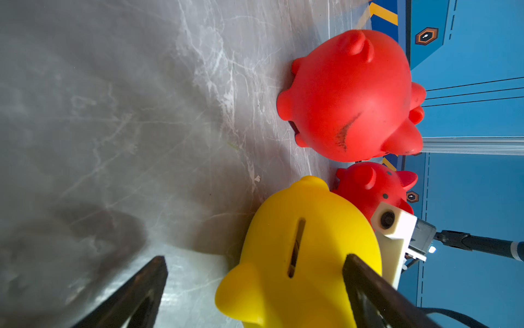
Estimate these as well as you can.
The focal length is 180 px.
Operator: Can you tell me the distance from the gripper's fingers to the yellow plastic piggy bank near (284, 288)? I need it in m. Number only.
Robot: 0.025
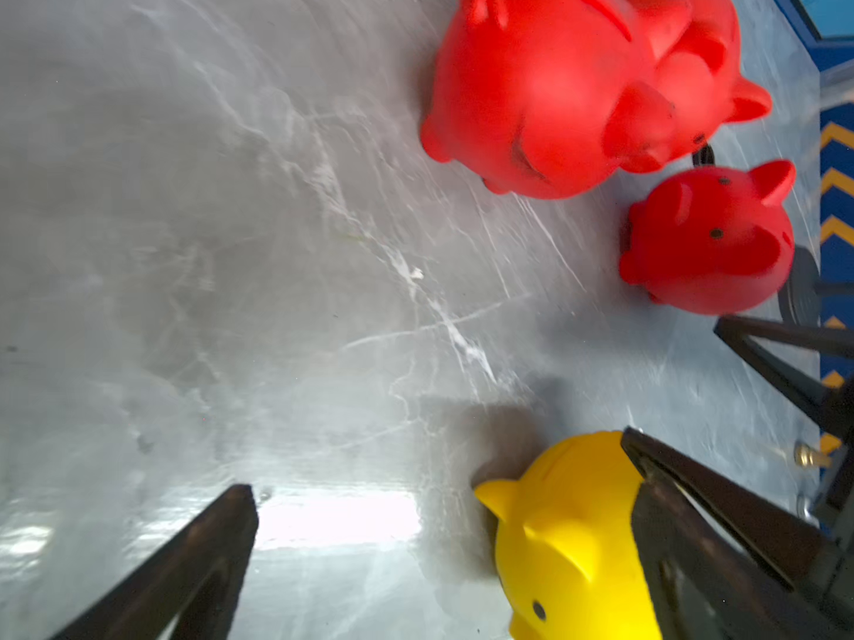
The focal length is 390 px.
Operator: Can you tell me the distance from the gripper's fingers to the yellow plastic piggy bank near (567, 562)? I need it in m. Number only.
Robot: 0.120
